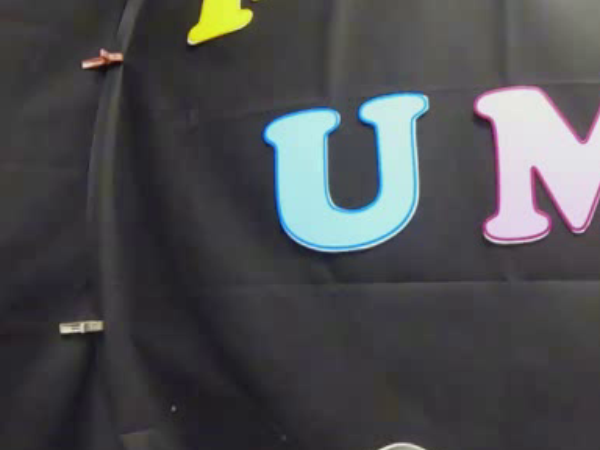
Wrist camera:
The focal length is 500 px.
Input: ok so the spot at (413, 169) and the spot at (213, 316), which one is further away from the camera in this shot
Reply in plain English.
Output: The spot at (213, 316) is the more distant one.
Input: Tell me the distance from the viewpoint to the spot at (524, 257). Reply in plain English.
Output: Around 811 mm.
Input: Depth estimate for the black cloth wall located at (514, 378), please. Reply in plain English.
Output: 806 mm.
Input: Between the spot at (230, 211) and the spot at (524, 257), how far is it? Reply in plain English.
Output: Approximately 632 mm.
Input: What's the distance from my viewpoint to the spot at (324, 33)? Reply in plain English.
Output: Maybe 1058 mm.
